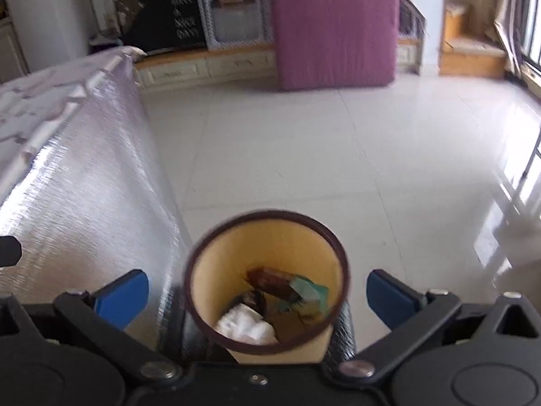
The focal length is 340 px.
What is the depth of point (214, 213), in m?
1.31
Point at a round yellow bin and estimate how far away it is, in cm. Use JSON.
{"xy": [284, 241], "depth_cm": 60.6}
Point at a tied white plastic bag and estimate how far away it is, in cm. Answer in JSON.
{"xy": [241, 323], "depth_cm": 49.0}
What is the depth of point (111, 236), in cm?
50.4
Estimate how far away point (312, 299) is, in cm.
50.8
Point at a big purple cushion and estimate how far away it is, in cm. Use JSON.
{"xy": [335, 11], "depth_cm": 165.7}
